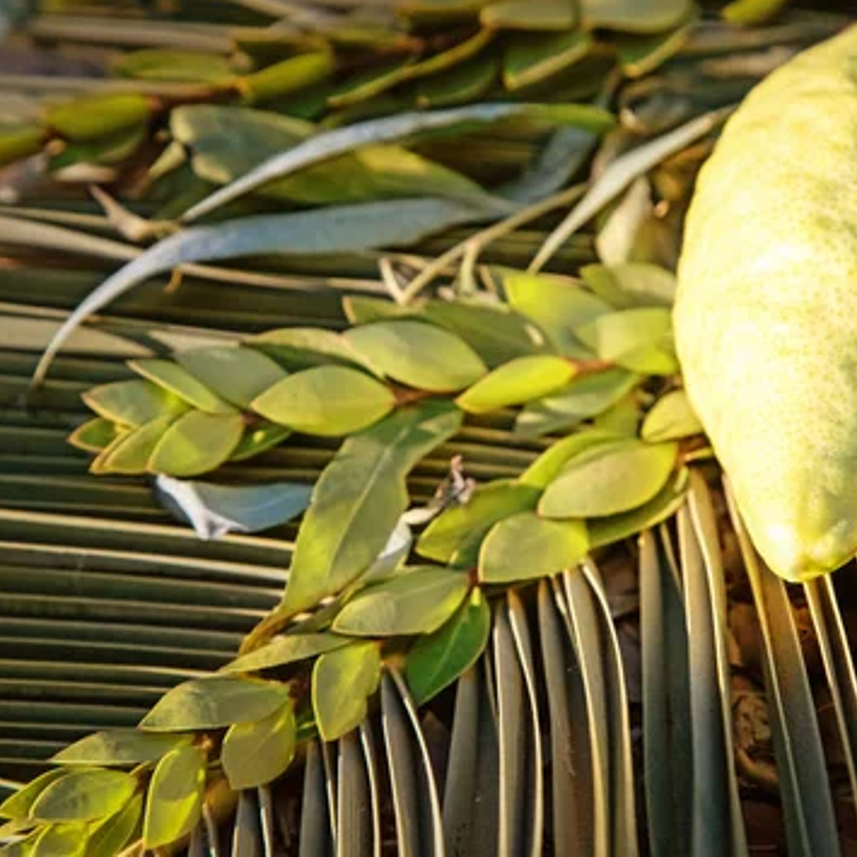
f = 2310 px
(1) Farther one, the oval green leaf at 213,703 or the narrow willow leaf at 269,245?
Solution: The narrow willow leaf lies farther out.
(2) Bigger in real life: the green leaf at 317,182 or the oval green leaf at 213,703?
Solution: The green leaf is the bigger object.
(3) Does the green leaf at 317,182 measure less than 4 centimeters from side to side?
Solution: yep
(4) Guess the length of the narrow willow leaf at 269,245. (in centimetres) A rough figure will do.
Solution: 12 centimeters end to end.
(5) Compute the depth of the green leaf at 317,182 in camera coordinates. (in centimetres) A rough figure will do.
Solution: The green leaf at 317,182 sits about 60 centimeters away.
